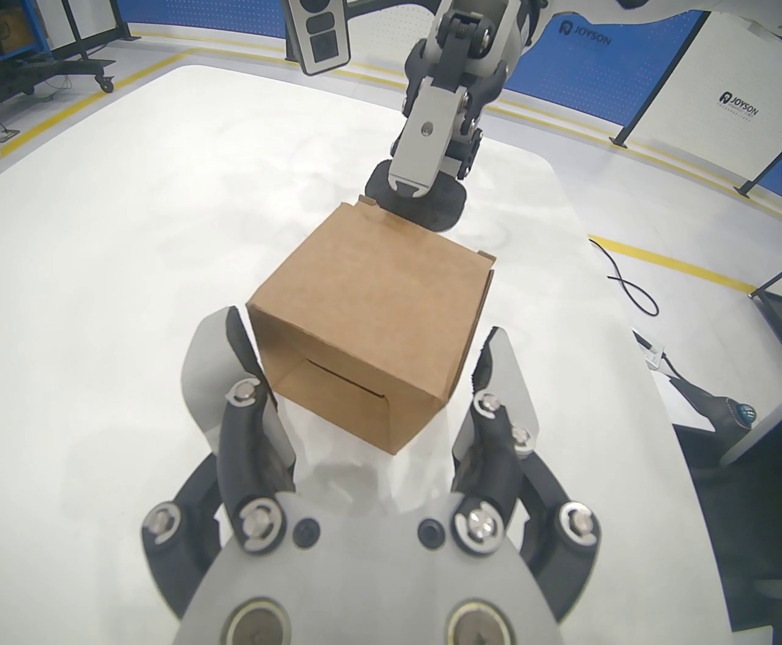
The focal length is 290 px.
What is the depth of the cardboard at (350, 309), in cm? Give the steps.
Physical span ~ 7.7 cm
Edges: (275, 272), (462, 365)
Apparent span = sqrt((462 - 275)**2 + (365 - 272)**2) = 209 px
Depth = focal length * physical span / apparent span = 290 * 7.7 / 209 = 10.7 cm
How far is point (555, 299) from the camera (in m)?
0.26
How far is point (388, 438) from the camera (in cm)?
14.2
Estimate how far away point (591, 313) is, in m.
0.26
